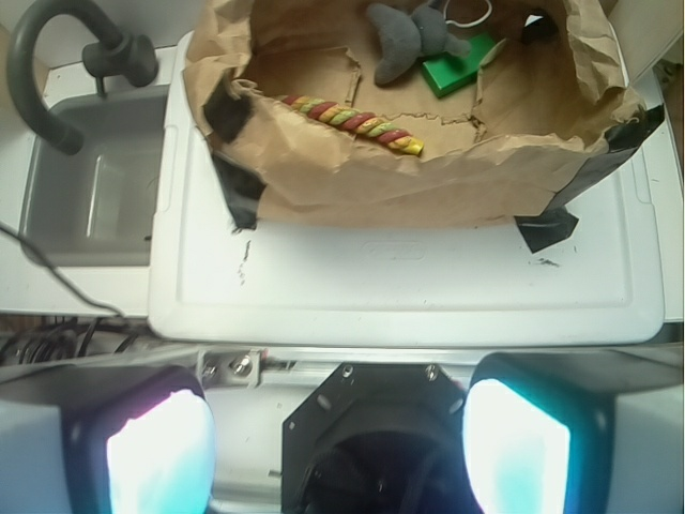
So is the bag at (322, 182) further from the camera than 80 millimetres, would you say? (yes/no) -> yes
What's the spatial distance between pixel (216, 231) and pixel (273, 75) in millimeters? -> 151 millimetres
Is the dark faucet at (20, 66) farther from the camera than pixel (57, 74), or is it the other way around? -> pixel (57, 74)
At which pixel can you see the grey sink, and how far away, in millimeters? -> (91, 193), 346 millimetres
